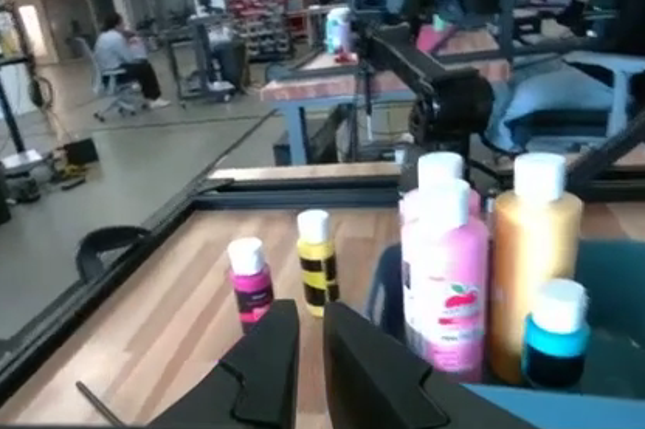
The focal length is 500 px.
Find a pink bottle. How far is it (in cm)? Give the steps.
Location: (448, 236)
Opposite edges: (409, 278), (485, 281)
Size in the image = √((485 − 409)² + (281 − 278)²) = 76 px
Physical size ≈ 4.4 cm
Depth = focal length × physical size / size in the image = 500 × 4.4 / 76 = 28.9 cm
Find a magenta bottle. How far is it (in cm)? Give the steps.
Location: (245, 250)
Opposite edges: (232, 287), (270, 279)
Size in the image = √((270 − 232)² + (287 − 279)²) = 39 px
Physical size ≈ 3.2 cm
Depth = focal length × physical size / size in the image = 500 × 3.2 / 39 = 41.0 cm
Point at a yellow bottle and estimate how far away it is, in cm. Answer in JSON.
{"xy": [537, 211], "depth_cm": 30.0}
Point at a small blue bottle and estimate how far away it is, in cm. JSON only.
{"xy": [558, 332], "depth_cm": 28.8}
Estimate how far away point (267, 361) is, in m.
0.08
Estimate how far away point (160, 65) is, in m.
5.37
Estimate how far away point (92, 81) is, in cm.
500.2
